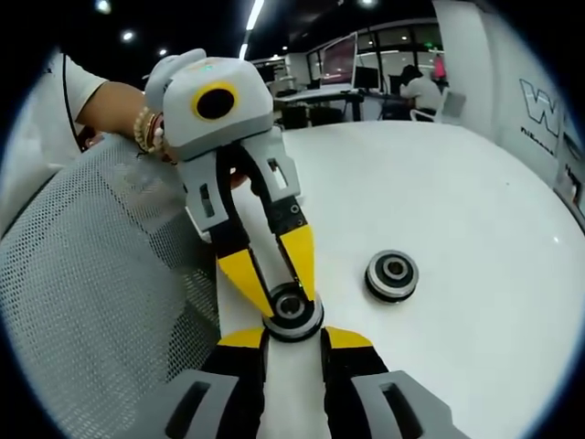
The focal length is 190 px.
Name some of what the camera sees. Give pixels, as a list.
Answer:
- dark ring [371,279]

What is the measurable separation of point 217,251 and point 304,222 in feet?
0.19

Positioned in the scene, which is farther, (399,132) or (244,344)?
(399,132)

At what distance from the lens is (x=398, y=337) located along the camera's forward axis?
0.360ft

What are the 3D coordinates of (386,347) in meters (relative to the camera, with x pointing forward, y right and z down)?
(0.106, 0.063, 0.080)

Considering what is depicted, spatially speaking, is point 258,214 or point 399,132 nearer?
point 258,214

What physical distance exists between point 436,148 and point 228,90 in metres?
0.50

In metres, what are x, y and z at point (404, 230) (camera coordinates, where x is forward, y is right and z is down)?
(0.183, 0.117, -0.002)

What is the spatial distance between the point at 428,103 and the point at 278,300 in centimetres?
217.7

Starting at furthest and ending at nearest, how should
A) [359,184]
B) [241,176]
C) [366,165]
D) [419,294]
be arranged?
[366,165]
[359,184]
[241,176]
[419,294]

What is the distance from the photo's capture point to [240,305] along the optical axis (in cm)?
14.7

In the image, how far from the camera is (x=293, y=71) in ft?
12.18

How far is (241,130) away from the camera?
0.376ft

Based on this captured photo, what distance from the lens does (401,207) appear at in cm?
21.1

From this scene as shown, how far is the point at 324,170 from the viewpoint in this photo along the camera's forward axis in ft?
0.98

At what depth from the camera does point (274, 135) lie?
0.430 ft

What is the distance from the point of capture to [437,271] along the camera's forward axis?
0.14m

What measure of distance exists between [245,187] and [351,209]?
0.565 feet
